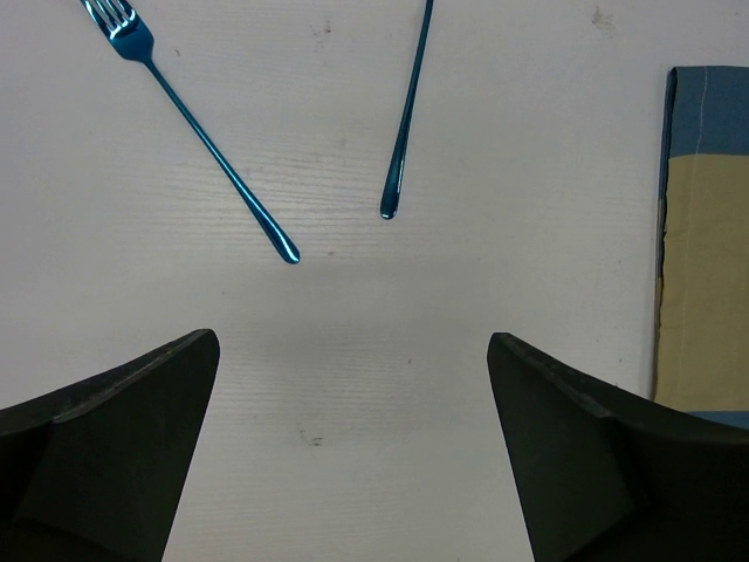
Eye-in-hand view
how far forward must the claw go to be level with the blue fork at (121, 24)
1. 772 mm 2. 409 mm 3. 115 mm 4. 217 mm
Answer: 4.
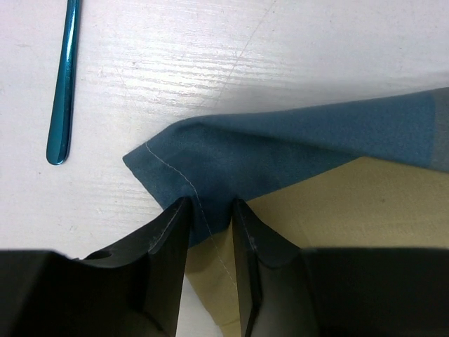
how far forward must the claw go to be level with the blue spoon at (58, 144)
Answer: 22 mm
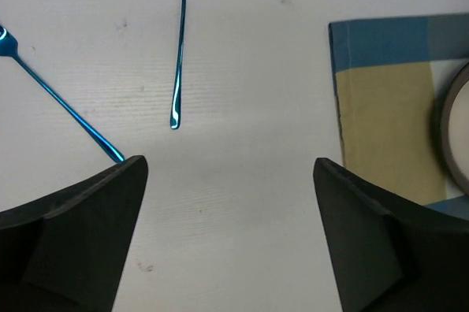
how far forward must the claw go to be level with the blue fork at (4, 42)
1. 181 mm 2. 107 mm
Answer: 1.
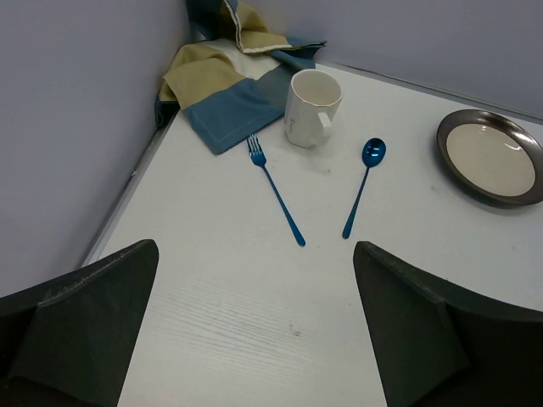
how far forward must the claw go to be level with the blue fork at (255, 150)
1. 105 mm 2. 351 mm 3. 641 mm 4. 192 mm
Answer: 2.
